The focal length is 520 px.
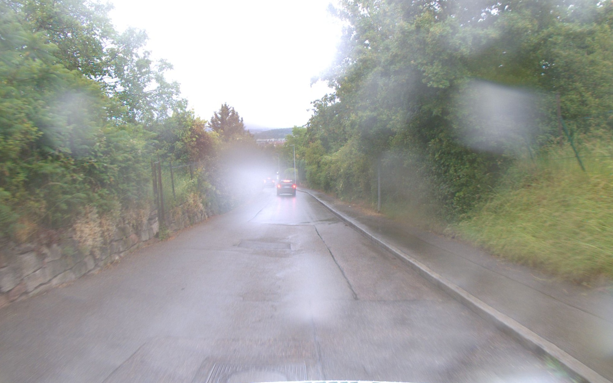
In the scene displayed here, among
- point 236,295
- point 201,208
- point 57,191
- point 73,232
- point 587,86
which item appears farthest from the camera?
point 201,208

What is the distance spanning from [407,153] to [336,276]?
29.1 feet

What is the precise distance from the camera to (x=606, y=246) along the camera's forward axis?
6.29 metres

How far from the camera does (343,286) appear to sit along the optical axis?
24.8 ft

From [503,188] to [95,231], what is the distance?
7914 mm

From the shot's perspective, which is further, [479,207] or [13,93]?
[479,207]

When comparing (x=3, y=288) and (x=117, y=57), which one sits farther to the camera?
(x=117, y=57)

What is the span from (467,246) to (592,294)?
13.6ft

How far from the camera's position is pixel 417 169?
1624 cm

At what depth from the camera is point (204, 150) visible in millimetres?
23566

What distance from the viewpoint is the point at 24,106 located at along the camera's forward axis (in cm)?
667

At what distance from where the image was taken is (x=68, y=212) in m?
7.91

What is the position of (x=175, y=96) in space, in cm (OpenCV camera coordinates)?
(-522, -359, 2084)

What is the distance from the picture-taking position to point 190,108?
70.1ft

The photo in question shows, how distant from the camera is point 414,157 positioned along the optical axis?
1603cm

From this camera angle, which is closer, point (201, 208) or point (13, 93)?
point (13, 93)

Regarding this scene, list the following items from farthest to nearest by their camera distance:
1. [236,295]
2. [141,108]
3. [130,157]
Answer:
[141,108] → [130,157] → [236,295]

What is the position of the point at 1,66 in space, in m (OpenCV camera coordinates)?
(-3.67, -1.43, 6.33)

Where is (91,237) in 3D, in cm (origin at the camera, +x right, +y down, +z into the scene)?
(-339, 69, 829)

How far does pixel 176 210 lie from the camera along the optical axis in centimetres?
1526

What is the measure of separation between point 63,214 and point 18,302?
6.24 feet

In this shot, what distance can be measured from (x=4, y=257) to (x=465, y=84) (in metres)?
8.70

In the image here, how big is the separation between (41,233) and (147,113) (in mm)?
18451
